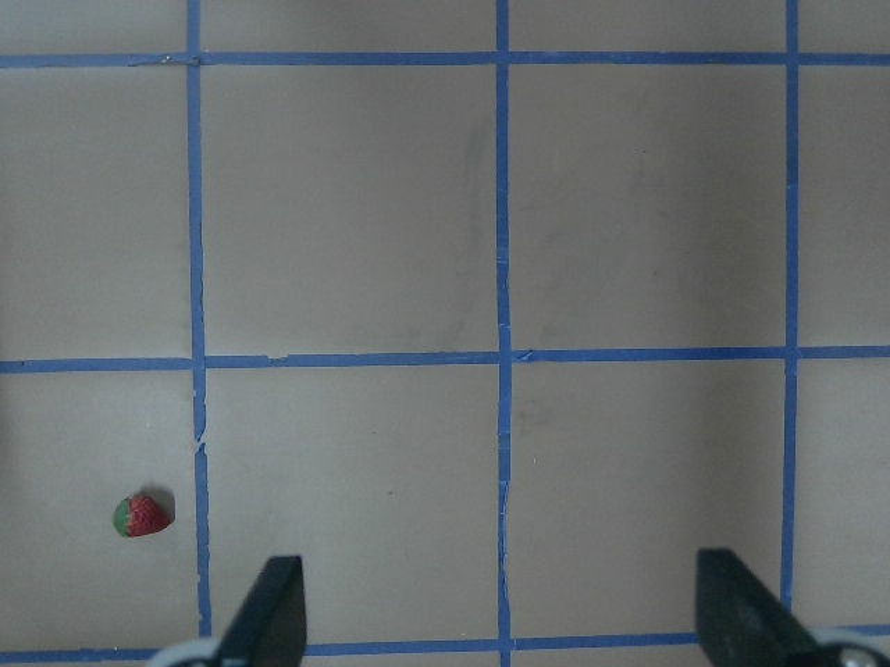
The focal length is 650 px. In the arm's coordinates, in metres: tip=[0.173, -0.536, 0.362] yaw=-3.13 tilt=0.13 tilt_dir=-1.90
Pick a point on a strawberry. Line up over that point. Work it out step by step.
Strawberry: at (141, 517)
Going straight down, the gripper lands at: (448, 417)
Gap right in the image: about -0.236 m
Gap up in the image: about -0.068 m
Image right, in the arm's axes = (cos(yaw), sin(yaw)) = (cos(-3.13), sin(-3.13)) = (-1.000, -0.012)
Image up, in the arm's axes = (-sin(yaw), cos(yaw)) = (0.012, -1.000)
Move = gap right * image right + gap up * image up = -0.236 * (-1.000, -0.012) + (-0.068) * (0.012, -1.000) = (0.235, 0.071) m
Target = tip + move = (0.173, -0.536) + (0.235, 0.071) = (0.408, -0.465) m
Length of the move = sqrt(0.235^2 + 0.071^2) = 0.245 m
Lined up before moving (within 0.02 m)? 0.245 >= 0.02, so no
